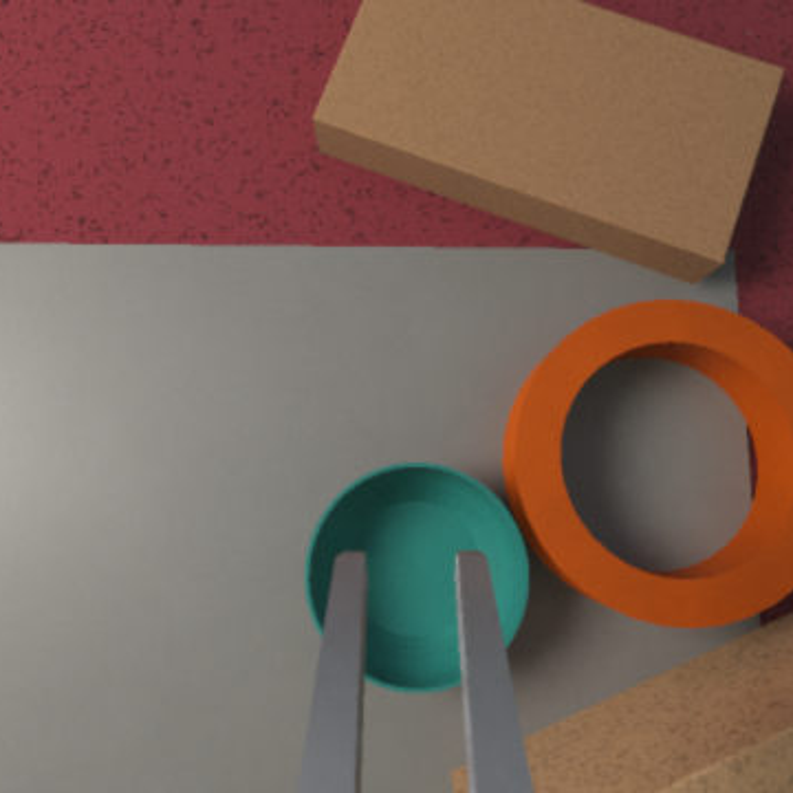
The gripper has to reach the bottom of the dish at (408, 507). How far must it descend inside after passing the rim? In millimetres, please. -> Around 22mm.
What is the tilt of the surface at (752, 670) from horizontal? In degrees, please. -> Around 90°.
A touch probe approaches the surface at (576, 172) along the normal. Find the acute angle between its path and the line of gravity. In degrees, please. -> Around 0°.
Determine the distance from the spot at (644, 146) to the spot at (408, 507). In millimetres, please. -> Around 149mm.
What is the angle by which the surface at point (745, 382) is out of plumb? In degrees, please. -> Around 1°.
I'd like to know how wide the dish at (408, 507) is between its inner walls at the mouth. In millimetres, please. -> Around 68mm.
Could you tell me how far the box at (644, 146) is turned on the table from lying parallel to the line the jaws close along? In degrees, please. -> Around 22°.
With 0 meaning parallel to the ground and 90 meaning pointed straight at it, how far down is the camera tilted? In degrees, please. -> Around 81°.
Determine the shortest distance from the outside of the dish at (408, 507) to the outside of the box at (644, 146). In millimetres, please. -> Around 97mm.
